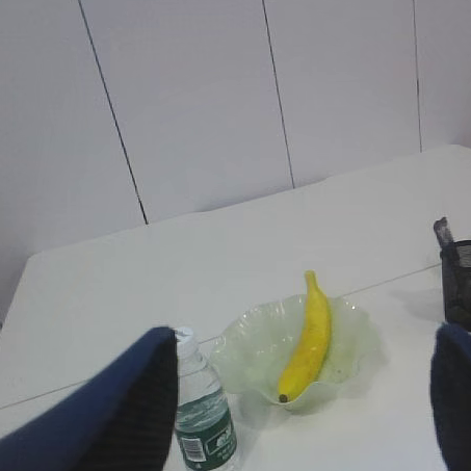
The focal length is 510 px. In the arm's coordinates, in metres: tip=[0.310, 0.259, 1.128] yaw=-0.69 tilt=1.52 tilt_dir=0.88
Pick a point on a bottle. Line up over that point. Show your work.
Bottle: at (205, 433)
Going straight down, the gripper lands: below the picture
Gap right in the picture: about -0.127 m
Gap up in the picture: about 0.286 m
Picture right, in the arm's axes = (cos(yaw), sin(yaw)) = (cos(-0.69), sin(-0.69)) = (0.771, -0.637)
Picture up, in the arm's axes = (-sin(yaw), cos(yaw)) = (0.637, 0.771)
Move = gap right * picture right + gap up * picture up = -0.127 * (0.771, -0.637) + 0.286 * (0.637, 0.771) = (0.084, 0.301) m
New position = tip + move = (0.310, 0.259) + (0.084, 0.301) = (0.394, 0.560) m
Distance to move = sqrt(0.084^2 + 0.301^2) = 0.313 m
Lined up to begin with (within 0.02 m)? 0.313 >= 0.02, so no
